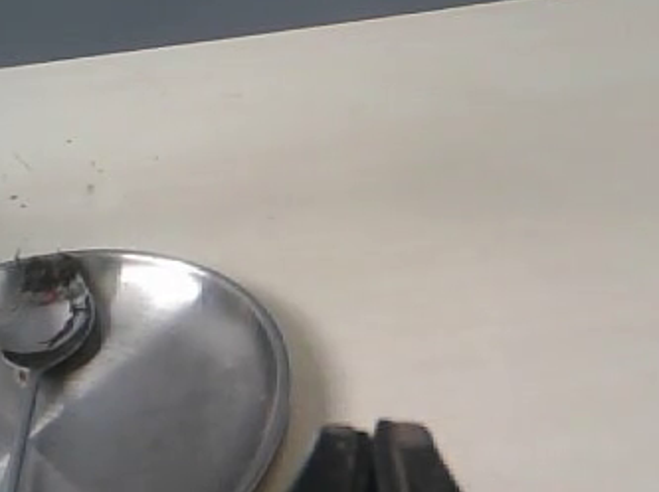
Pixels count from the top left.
Query: Tell me whether point column 436, row 238 is closer to the camera than point column 527, row 388. True or false?
Result: False.
Query: Tell me whether point column 394, row 113 is closer to the camera than point column 432, row 396. True or false?
Result: False.
Query: Tell me whether point column 301, row 390 is closer to the camera than point column 339, row 139. True or false?
Result: True.
Query: In the actual world, point column 527, row 388 is how far from point column 436, row 238? Report lengths in inches.
Result: 4.3 inches.
